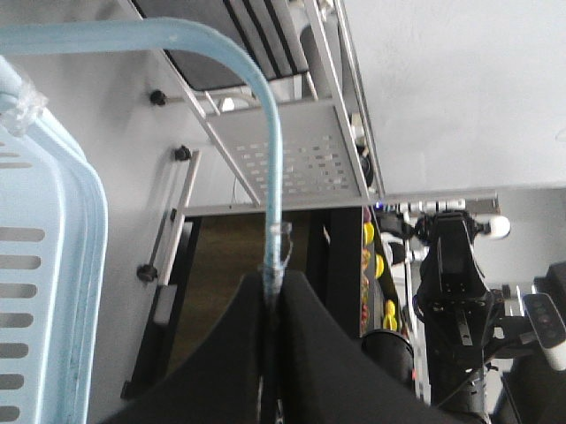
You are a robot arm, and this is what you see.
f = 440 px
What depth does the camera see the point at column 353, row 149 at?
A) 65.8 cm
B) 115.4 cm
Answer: B
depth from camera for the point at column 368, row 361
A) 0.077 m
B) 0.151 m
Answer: A
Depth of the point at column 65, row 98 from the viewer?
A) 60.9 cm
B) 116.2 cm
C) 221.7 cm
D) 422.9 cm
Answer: B
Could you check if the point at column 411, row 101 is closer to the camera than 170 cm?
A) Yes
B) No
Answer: A
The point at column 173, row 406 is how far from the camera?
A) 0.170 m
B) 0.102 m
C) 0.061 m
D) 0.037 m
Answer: C
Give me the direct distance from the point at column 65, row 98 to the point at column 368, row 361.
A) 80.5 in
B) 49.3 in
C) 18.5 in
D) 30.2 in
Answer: B
